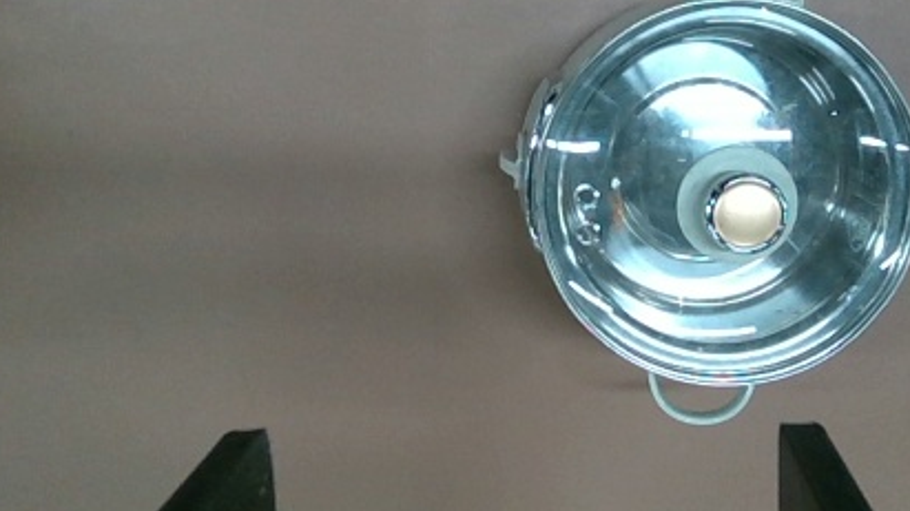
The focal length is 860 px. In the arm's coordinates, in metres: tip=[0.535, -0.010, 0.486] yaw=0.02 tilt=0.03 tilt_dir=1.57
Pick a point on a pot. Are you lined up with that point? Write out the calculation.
Pot: pixel (718, 175)
Going straight down, the gripper lands at: (560, 172)
Gap right in the picture ~ 0.091 m
Gap up in the picture ~ 0.003 m
Picture right, in the arm's axes = (cos(yaw), sin(yaw)) = (cos(0.02), sin(0.02)) = (1.000, 0.020)
Picture up, in the arm's axes = (-sin(yaw), cos(yaw)) = (-0.020, 1.000)
Move = gap right * picture right + gap up * picture up = 0.091 * (1.000, 0.020) + 0.003 * (-0.020, 1.000) = (0.091, 0.005) m
Goal = tip + move = (0.535, -0.010) + (0.091, 0.005) = (0.626, -0.005) m
Length of the move = sqrt(0.091**2 + 0.005**2) = 0.091 m
Lined up (within 0.02 m)? 0.091 >= 0.02, so no
